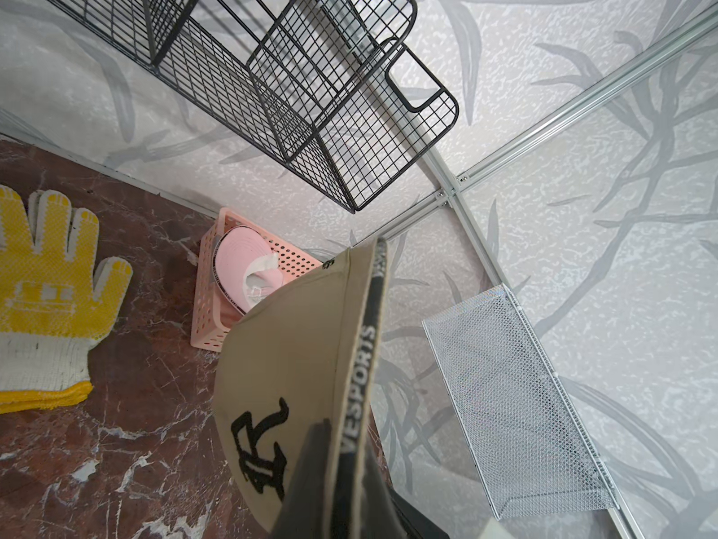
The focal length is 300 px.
### Along the viewing direction, how far away is the point at (513, 395), in cm? Tell me briefly.
The point at (513, 395) has a depth from the camera of 64.0 centimetres.

### If you measured straight from the point at (181, 340) to the point at (513, 395) with a ruler, what would you get, in cm? Tell me briefly.
Going straight from the point at (181, 340) to the point at (513, 395) covers 62.4 centimetres.

### How far from the camera would you say the point at (185, 345) is, in cm? Tell me briefly.
From where the picture was taken, the point at (185, 345) is about 41.5 centimetres away.

